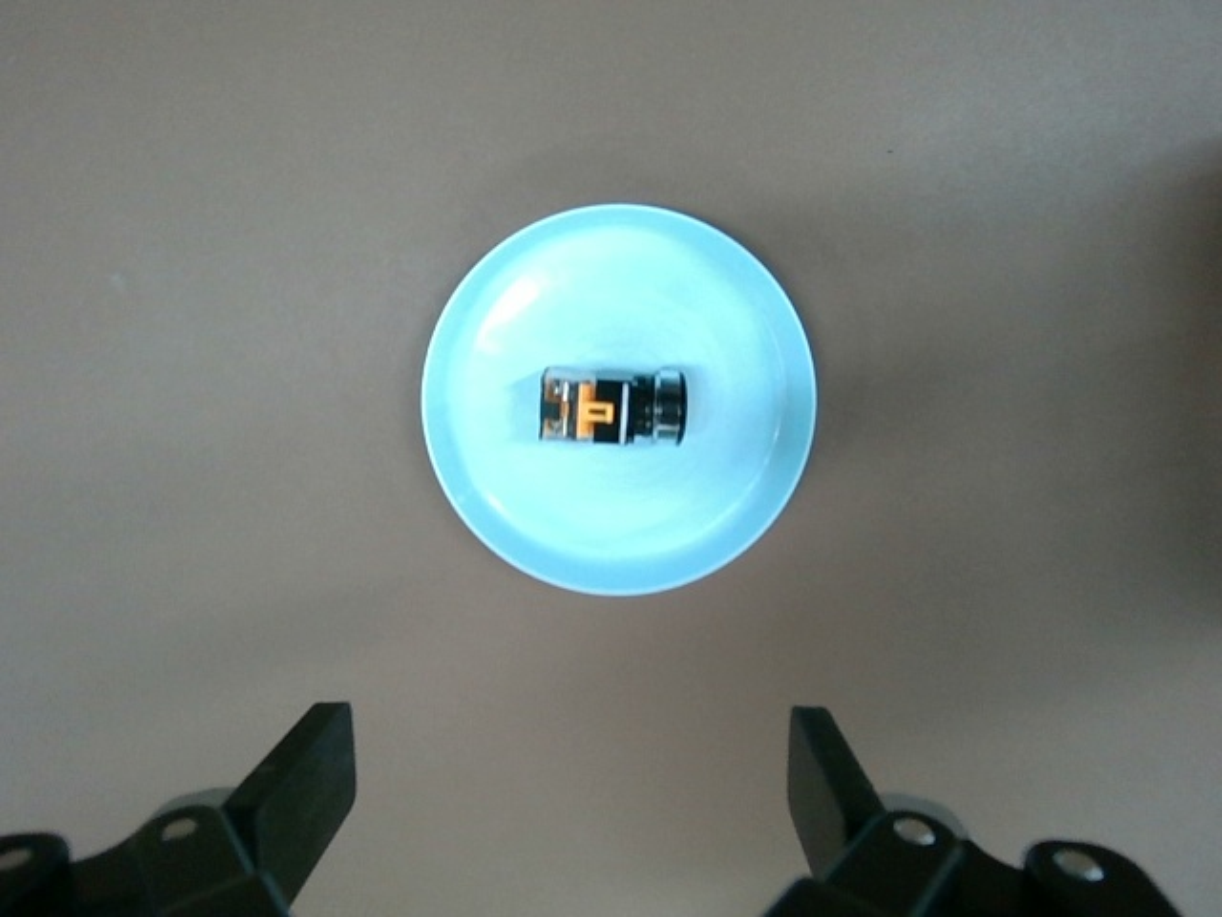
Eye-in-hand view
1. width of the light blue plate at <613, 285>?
Approx. 185 millimetres.
